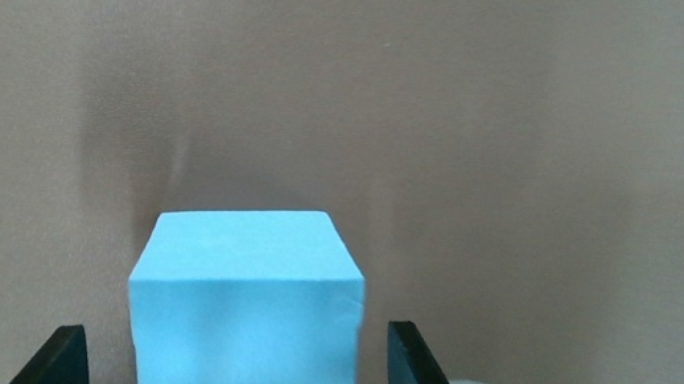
The light blue block: how do the jaws need to move on all three axes to get there? Use inches. Use signs: + is right and down and forward.
(0.2, -1.0, -1.4)
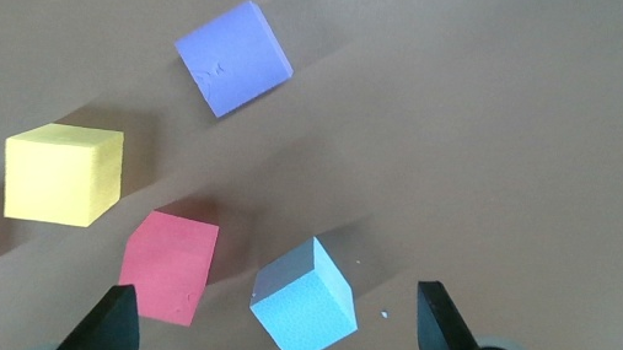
The blue block at pixel <234, 55>: how do the jaws need to move on all three axes to get there? Use inches. Positive means right and down and forward.
(-1.5, -3.3, 6.8)
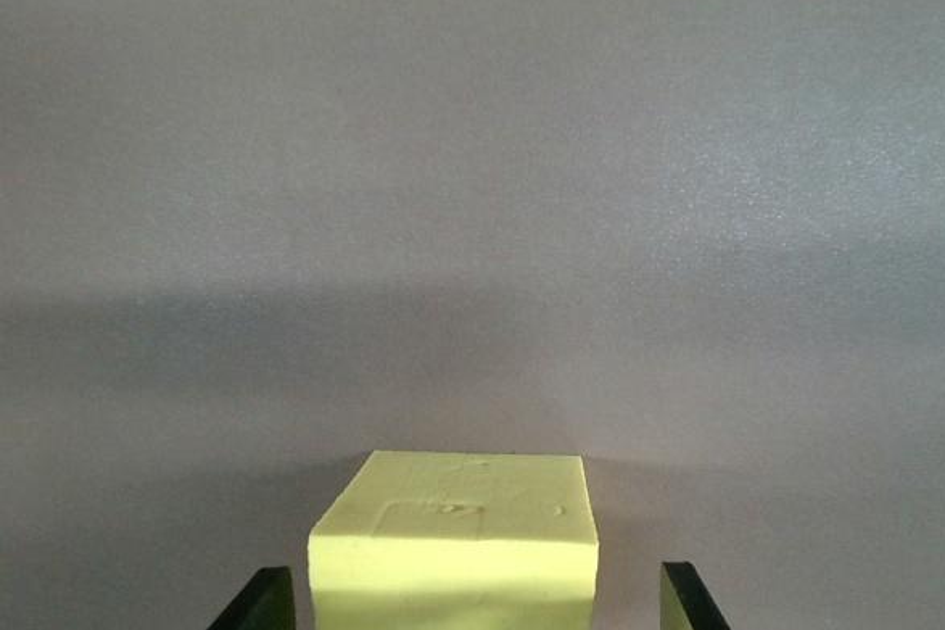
The yellow block: how do the jaws need to move on all three axes to get there? Use inches. Count right and down and forward as positive.
(-0.1, -0.8, -1.4)
